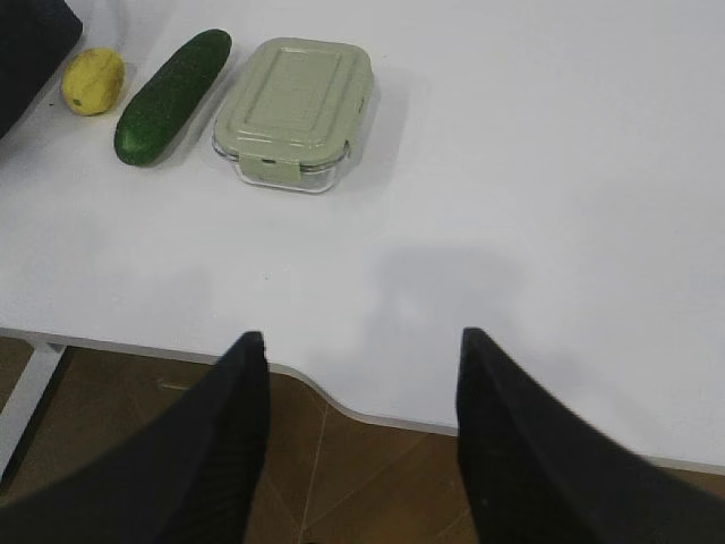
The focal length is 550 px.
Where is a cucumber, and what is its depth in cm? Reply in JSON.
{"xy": [167, 101], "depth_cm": 46.0}
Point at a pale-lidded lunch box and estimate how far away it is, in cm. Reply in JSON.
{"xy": [292, 112], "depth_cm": 41.5}
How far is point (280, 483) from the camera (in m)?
1.002
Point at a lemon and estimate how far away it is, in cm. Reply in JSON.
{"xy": [94, 74], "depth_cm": 48.4}
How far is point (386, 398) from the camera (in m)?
0.345
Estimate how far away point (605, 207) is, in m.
0.422
